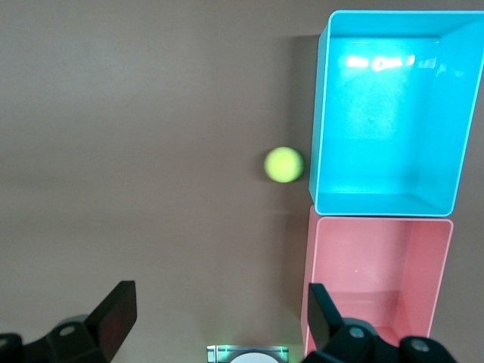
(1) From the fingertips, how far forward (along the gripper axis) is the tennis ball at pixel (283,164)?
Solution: 39.1 cm
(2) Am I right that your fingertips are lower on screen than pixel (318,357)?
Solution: no
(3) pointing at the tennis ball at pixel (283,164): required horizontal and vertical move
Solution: right 8.8 cm, up 4.9 cm
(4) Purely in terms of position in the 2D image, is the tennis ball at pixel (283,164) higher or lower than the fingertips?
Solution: higher
